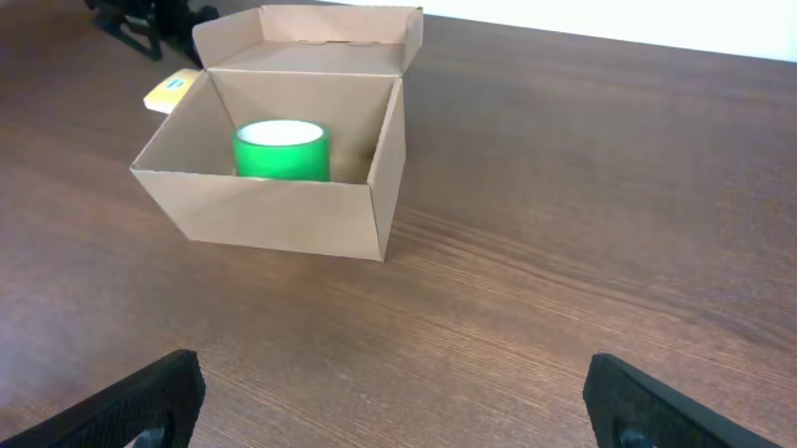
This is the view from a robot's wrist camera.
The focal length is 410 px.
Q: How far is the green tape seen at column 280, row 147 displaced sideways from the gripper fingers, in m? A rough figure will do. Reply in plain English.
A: Taken left-right from the claw, the green tape seen at column 280, row 147 is located 0.10 m to the left.
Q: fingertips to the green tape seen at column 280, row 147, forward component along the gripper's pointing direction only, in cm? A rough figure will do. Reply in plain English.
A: The green tape seen at column 280, row 147 lies ahead of the gripper tips, along the gripper axis, by 26 cm.
